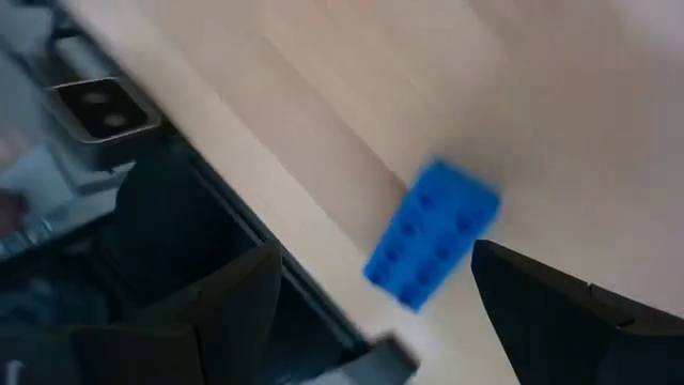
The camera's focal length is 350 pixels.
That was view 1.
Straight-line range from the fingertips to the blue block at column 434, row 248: 1.9 inches.
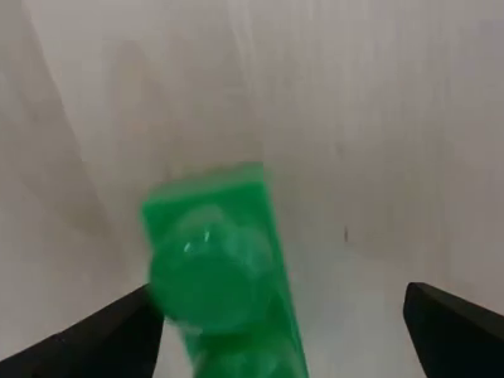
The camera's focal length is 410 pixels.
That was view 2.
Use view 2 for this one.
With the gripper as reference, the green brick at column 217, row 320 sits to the left.
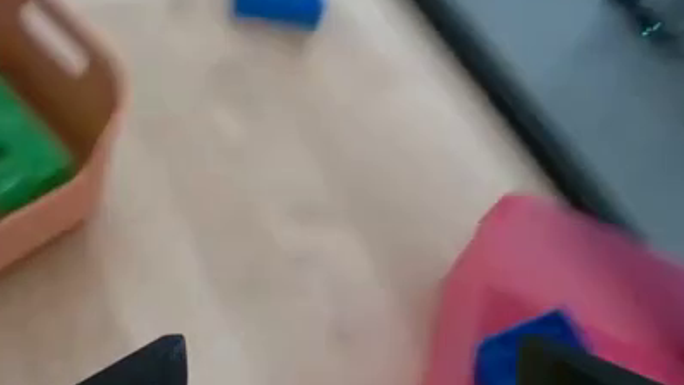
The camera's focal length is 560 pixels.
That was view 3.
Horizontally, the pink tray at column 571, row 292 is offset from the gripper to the right.
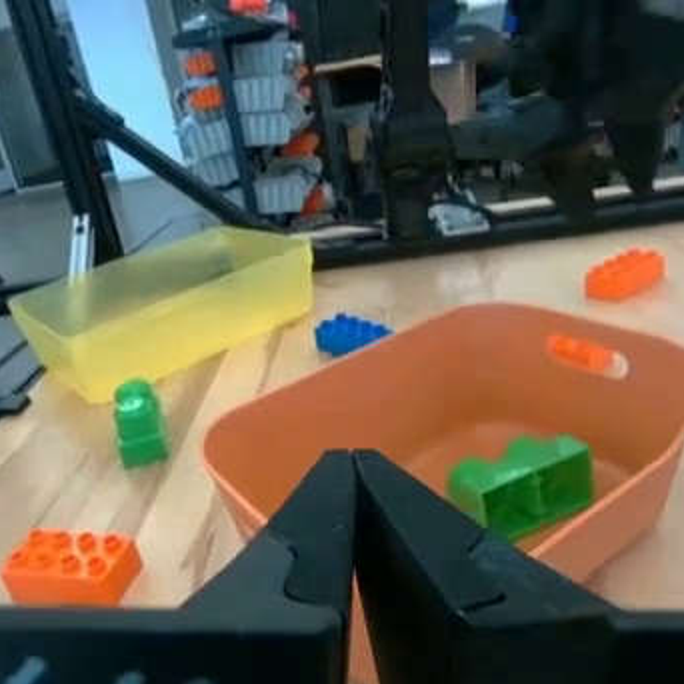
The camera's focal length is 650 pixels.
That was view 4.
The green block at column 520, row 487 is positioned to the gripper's right.
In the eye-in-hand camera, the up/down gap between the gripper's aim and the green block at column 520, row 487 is 4.0 inches down.
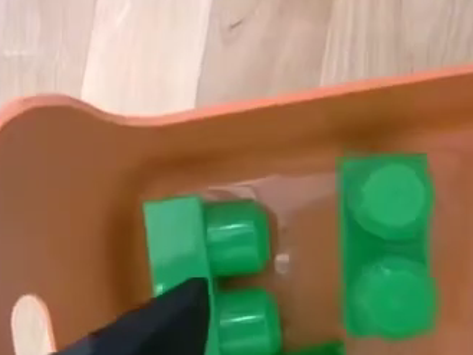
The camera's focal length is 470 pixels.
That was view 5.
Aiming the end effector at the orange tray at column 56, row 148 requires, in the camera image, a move up.
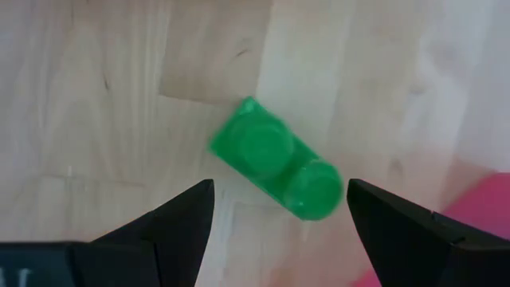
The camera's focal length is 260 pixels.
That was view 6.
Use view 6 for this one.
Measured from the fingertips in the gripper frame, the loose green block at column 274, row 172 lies 0.1 inches left, 0.3 inches up and 0.0 inches back.
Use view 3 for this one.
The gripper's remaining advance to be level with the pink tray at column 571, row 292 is 7.8 inches.
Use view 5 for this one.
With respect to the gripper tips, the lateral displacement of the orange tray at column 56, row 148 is 2.9 inches left.
